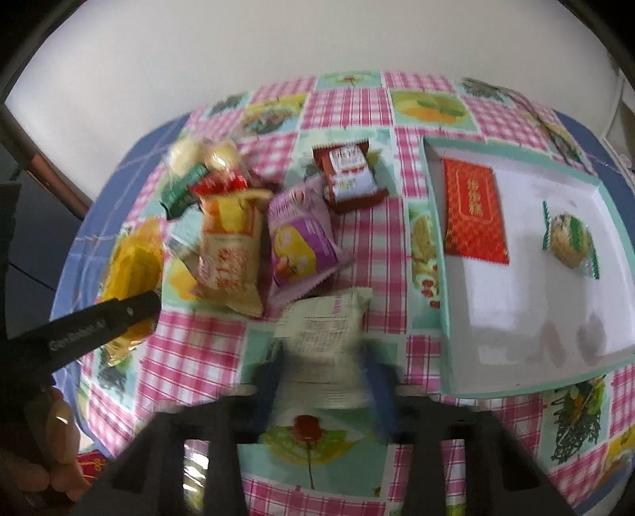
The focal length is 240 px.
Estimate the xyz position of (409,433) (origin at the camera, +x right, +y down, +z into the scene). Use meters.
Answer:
(0.028, 0.049, 0.063)

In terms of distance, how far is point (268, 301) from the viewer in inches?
7.66

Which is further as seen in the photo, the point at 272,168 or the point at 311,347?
the point at 272,168

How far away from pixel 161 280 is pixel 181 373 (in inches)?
3.33

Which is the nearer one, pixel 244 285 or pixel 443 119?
pixel 244 285

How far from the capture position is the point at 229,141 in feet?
0.834

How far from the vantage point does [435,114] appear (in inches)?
9.92

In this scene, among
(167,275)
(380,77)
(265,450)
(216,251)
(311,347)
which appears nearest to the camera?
(311,347)

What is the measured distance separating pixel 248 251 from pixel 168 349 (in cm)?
12.7

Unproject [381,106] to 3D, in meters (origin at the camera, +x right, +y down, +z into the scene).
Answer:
(0.083, -0.241, 0.272)

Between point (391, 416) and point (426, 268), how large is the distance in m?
0.137

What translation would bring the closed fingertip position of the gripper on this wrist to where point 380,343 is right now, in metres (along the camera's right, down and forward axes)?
(0.040, 0.009, 0.037)

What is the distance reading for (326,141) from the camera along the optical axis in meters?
0.264

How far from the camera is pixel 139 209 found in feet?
1.003

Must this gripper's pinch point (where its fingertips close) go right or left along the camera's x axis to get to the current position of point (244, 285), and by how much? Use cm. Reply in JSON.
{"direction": "left", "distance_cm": 6.0}

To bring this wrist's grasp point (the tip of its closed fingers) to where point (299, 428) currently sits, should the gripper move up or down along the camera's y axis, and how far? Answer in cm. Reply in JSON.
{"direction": "down", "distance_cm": 6.7}

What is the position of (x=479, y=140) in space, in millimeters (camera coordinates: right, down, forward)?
(199, -176, 224)

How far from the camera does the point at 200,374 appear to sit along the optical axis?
0.177m

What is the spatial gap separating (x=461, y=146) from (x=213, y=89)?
0.524 m

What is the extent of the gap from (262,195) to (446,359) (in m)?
0.184

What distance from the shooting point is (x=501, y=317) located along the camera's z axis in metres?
0.149

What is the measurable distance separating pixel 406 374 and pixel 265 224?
0.163 meters

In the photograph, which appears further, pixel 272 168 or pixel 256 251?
pixel 272 168

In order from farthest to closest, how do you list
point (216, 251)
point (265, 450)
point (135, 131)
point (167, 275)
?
point (135, 131) → point (167, 275) → point (216, 251) → point (265, 450)

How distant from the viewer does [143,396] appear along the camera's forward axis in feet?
0.584

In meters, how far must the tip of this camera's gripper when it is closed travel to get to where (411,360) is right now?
0.070

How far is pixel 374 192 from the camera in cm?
19.3
